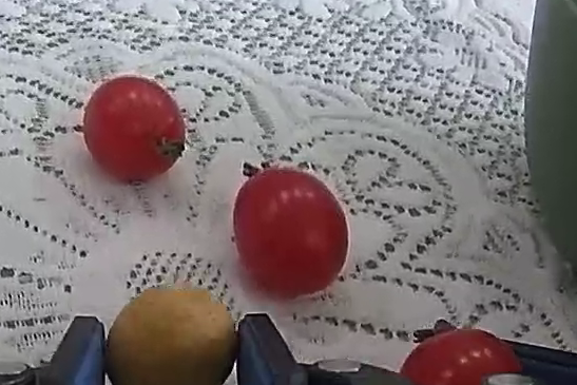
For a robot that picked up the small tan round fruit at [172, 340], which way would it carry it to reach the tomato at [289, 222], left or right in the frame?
right
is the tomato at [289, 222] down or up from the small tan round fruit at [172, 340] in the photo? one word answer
up
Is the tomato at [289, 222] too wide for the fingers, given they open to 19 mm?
yes
